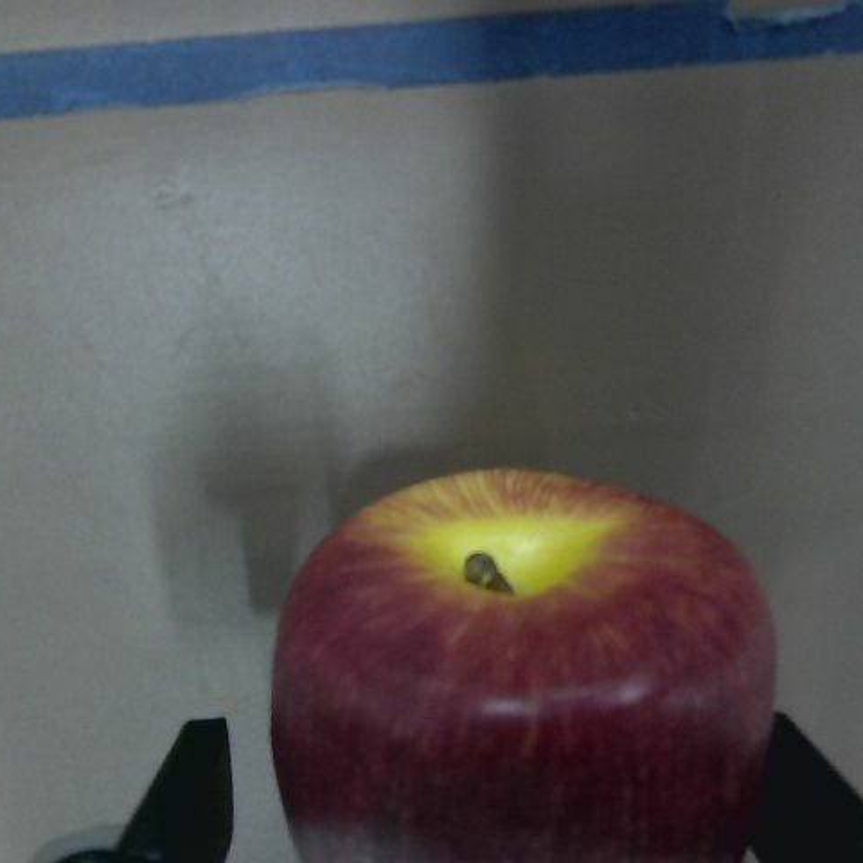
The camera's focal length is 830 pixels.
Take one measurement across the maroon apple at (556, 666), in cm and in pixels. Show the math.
True size ≈ 7.2 cm
Edges: (274, 666), (774, 666)
Size in pixels = 774 − 274 = 500 px
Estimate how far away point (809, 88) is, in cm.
13.9
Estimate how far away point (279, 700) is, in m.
0.12
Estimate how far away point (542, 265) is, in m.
0.15
